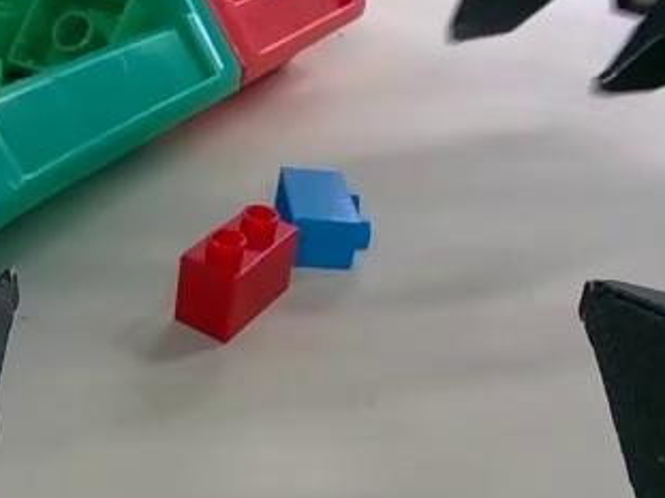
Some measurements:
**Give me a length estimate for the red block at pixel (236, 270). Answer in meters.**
0.040

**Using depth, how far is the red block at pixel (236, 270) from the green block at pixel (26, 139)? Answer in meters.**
0.063

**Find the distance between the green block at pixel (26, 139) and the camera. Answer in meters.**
0.215

